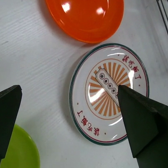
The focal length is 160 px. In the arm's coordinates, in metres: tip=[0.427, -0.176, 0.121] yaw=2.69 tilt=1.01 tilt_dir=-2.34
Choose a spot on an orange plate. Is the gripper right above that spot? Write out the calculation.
Orange plate: at (84, 1)
Going straight down, the gripper lands at: (39, 85)
Error right in the image ≈ 0.071 m
Error up in the image ≈ 0.137 m
Image right, in the arm's axes = (cos(yaw), sin(yaw)) = (cos(2.69), sin(2.69)) = (-0.900, 0.436)
Image up, in the arm's axes = (-sin(yaw), cos(yaw)) = (-0.436, -0.900)
Move = error right × image right + error up × image up = 0.071 × (-0.900, 0.436) + 0.137 × (-0.436, -0.900) = (-0.124, -0.092) m
Goal = tip + move = (0.427, -0.176) + (-0.124, -0.092) = (0.303, -0.268) m
Length of the move = √((-0.124)² + (-0.092)²) = 0.154 m
Lined up (within 0.02 m)? 0.154 ≥ 0.02, so no
